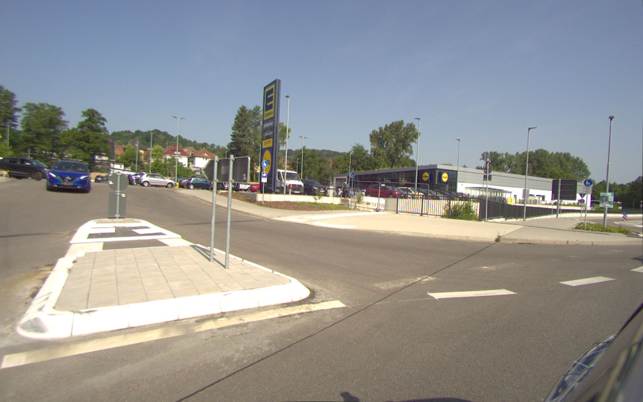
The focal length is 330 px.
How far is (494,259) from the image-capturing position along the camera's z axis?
27.0 feet

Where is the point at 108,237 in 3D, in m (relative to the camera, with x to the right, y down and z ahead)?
(-5.23, 0.98, 8.30)

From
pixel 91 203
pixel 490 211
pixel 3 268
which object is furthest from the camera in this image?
pixel 490 211

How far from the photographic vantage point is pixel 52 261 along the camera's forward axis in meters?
6.09

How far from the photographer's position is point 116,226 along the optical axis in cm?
1014

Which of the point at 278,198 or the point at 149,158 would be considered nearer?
the point at 278,198

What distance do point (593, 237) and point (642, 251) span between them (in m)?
2.52

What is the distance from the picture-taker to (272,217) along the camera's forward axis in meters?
15.3

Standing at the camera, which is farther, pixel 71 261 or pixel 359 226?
pixel 359 226

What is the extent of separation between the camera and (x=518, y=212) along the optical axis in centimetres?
2835

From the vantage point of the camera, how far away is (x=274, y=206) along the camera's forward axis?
65.9 feet

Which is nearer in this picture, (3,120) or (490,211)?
(490,211)

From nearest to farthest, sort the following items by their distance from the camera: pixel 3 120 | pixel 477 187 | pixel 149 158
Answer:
pixel 149 158 → pixel 477 187 → pixel 3 120

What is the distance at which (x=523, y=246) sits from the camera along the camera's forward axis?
10.5m

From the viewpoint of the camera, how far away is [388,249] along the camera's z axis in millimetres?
9087

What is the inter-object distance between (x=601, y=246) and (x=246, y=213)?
14.1 metres

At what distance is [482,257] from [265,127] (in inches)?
769

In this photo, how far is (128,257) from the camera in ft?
19.3

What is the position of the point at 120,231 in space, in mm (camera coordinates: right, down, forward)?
(-5510, 939, 9305)

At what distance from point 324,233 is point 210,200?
1116cm

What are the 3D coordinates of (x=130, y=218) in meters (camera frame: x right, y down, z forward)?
(-6.30, 0.69, 11.19)

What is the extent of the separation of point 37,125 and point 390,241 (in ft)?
313

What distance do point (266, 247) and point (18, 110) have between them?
332 ft
